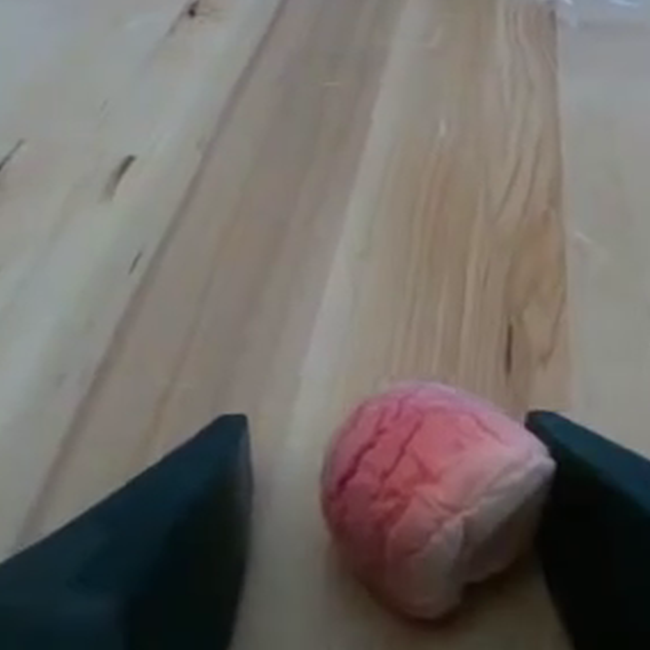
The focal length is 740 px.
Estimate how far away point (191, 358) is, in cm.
12.5
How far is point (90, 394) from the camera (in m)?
0.12
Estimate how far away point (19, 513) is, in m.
0.11
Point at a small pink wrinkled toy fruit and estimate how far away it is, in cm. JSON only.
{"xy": [438, 472], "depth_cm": 8.6}
